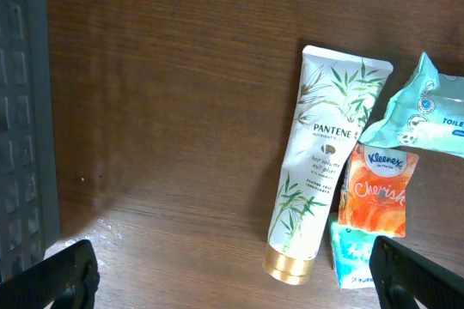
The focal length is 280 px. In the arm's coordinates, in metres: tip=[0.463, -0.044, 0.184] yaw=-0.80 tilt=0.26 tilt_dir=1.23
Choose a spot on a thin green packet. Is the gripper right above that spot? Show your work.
Thin green packet: pixel (447, 112)
Where the gripper would land: (257, 147)
Error right in the picture ≈ 0.146 m
Error up in the picture ≈ 0.040 m
Picture right, in the arm's axes = (cos(yaw), sin(yaw)) = (cos(-0.80), sin(-0.80)) = (0.697, -0.717)
Picture up, in the arm's axes = (-sin(yaw), cos(yaw)) = (0.717, 0.697)
Move = error right × picture right + error up × picture up = 0.146 × (0.697, -0.717) + 0.040 × (0.717, 0.697) = (0.130, -0.077) m
Target = tip + move = (0.463, -0.044) + (0.130, -0.077) = (0.593, -0.121) m
Distance to move = √(0.130² + (-0.077)²) = 0.151 m
Lined up (within 0.02 m)? 0.151 ≥ 0.02, so no
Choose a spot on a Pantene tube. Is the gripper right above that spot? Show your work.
Pantene tube: pixel (342, 80)
Where the gripper would land: (257, 147)
Error right in the picture ≈ 0.071 m
Error up in the picture ≈ 0.065 m
Picture right, in the arm's axes = (cos(yaw), sin(yaw)) = (cos(-0.80), sin(-0.80)) = (0.697, -0.717)
Picture up, in the arm's axes = (-sin(yaw), cos(yaw)) = (0.717, 0.697)
Move = error right × picture right + error up × picture up = 0.071 × (0.697, -0.717) + 0.065 × (0.717, 0.697) = (0.096, -0.006) m
Target = tip + move = (0.463, -0.044) + (0.096, -0.006) = (0.559, -0.050) m
Distance to move = √(0.096² + (-0.006)²) = 0.096 m
Lined up (within 0.02 m)? 0.096 ≥ 0.02, so no
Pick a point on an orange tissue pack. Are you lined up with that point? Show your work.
Orange tissue pack: pixel (381, 166)
Where the gripper would land: (257, 147)
Error right in the picture ≈ 0.108 m
Error up in the picture ≈ -0.008 m
Picture right, in the arm's axes = (cos(yaw), sin(yaw)) = (cos(-0.80), sin(-0.80)) = (0.697, -0.717)
Picture up, in the arm's axes = (-sin(yaw), cos(yaw)) = (0.717, 0.697)
Move = error right × picture right + error up × picture up = 0.108 × (0.697, -0.717) + (-0.008) × (0.717, 0.697) = (0.070, -0.083) m
Target = tip + move = (0.463, -0.044) + (0.070, -0.083) = (0.533, -0.127) m
Distance to move = √(0.070² + (-0.083)²) = 0.109 m
Lined up (within 0.02 m)? 0.109 ≥ 0.02, so no
